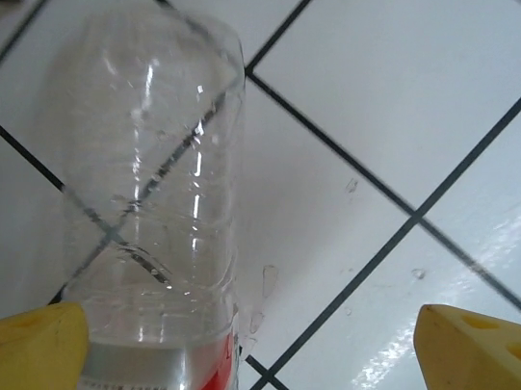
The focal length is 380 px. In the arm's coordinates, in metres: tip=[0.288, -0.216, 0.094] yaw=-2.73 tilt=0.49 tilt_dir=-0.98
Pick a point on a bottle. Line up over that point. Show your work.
Bottle: pixel (151, 192)
Where the gripper would land: (265, 262)
Gap right in the picture ≈ -0.054 m
Gap up in the picture ≈ 0.032 m
Picture right, in the arm's axes = (cos(yaw), sin(yaw)) = (cos(-2.73), sin(-2.73)) = (-0.916, -0.400)
Picture up, in the arm's axes = (-sin(yaw), cos(yaw)) = (0.400, -0.916)
Move = gap right × picture right + gap up × picture up = -0.054 × (-0.916, -0.400) + 0.032 × (0.400, -0.916) = (0.062, -0.008) m
Target = tip + move = (0.288, -0.216) + (0.062, -0.008) = (0.350, -0.224) m
Distance to move = √(0.062² + (-0.008)²) = 0.063 m
Lined up before the move (within 0.02 m)? 0.063 ≥ 0.02, so no
